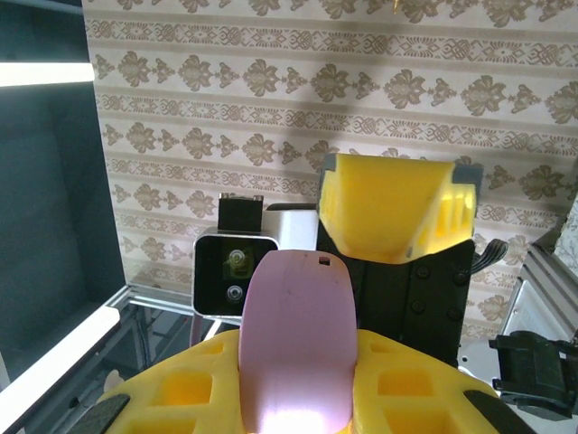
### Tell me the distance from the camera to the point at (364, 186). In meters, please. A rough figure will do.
0.10 m.

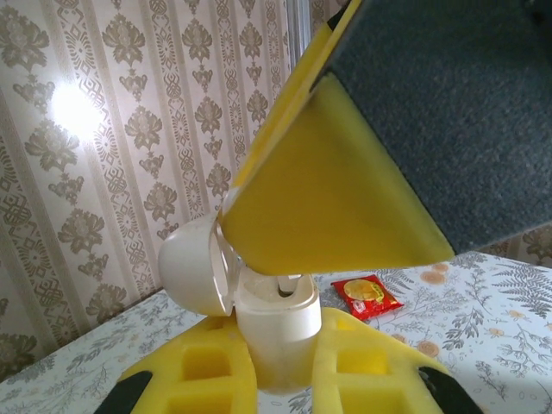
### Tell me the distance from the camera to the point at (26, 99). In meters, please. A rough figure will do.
0.44 m.

